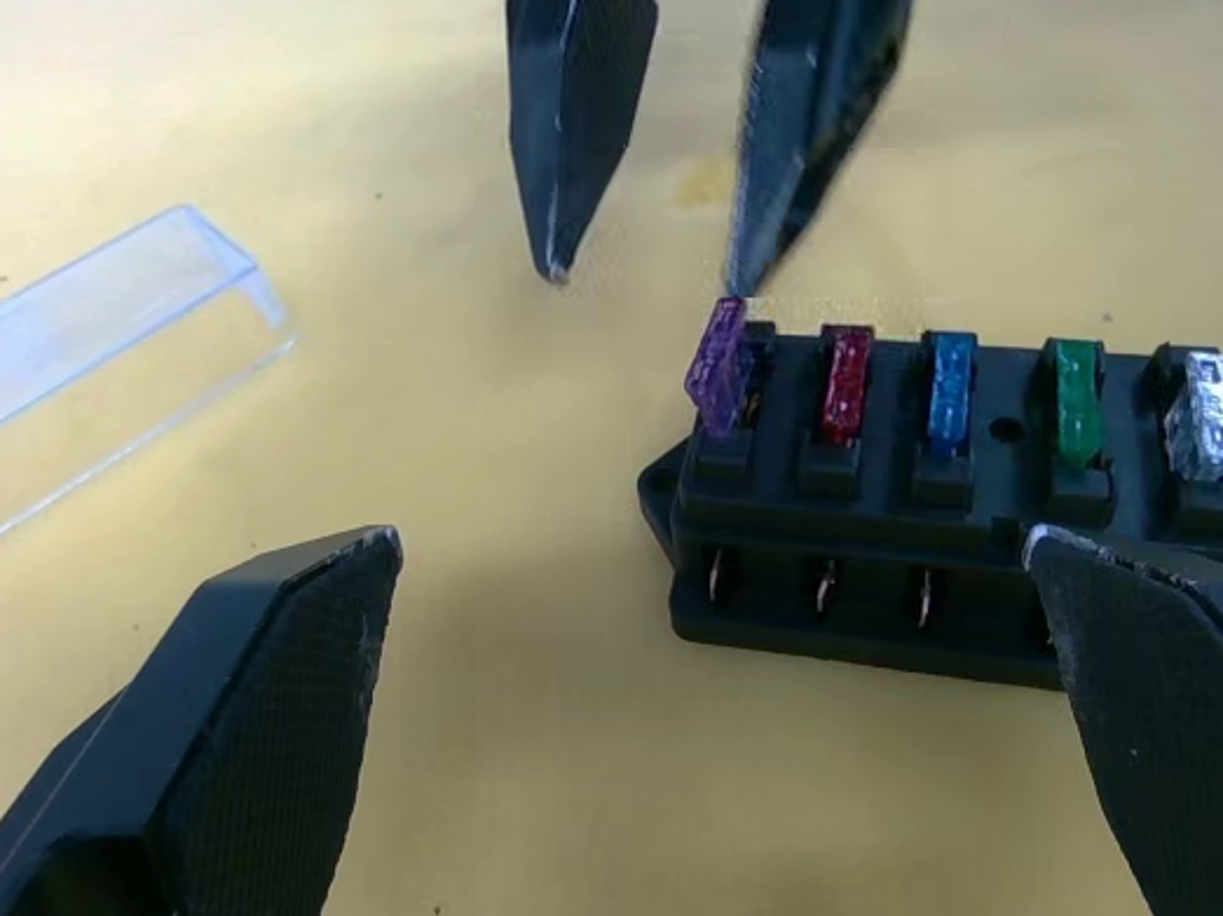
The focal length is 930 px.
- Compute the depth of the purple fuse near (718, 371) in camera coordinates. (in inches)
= 5.3
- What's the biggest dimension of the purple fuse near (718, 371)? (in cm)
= 2.1
